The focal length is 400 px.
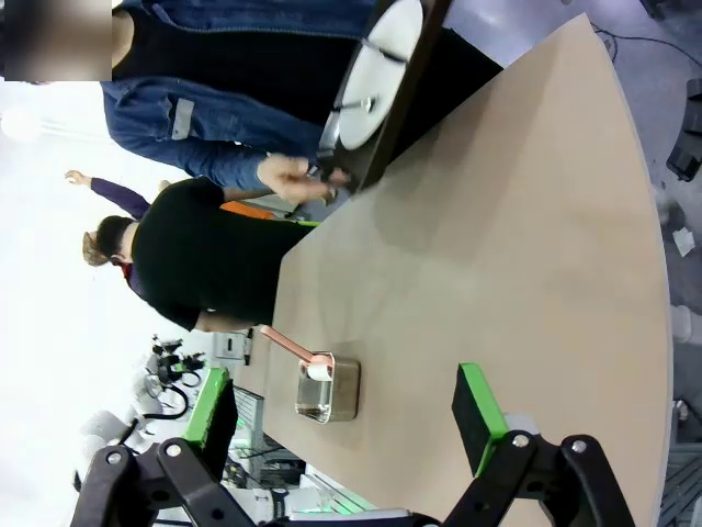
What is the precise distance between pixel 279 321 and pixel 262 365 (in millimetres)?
1132

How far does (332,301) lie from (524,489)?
0.786 m

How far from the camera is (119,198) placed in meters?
2.011

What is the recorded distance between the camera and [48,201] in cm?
393.5

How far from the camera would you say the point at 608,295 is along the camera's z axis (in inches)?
11.68

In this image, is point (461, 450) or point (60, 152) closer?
point (461, 450)

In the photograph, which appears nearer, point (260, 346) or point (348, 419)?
point (348, 419)

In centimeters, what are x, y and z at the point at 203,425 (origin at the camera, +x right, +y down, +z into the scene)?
(-4.4, 4.6, 10.7)

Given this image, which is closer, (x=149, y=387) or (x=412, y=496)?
(x=412, y=496)

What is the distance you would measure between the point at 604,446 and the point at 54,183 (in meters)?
5.644

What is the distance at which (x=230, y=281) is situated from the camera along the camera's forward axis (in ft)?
4.274

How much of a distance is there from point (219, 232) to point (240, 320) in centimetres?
34.3

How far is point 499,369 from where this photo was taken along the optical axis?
1.312ft

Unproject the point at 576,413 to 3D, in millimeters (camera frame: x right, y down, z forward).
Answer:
(200, 127, 300)

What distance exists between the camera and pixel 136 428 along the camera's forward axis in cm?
106.7

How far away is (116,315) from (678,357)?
501.0cm

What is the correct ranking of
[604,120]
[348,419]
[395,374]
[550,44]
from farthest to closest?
[348,419], [395,374], [550,44], [604,120]

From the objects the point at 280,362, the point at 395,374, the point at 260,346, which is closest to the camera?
the point at 395,374

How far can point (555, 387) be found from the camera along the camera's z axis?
32.8 cm

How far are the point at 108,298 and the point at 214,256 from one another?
383.4cm

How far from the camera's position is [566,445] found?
8.8 cm

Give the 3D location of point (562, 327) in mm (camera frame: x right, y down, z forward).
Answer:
(198, 54, 337)

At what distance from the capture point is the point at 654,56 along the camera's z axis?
90.9cm
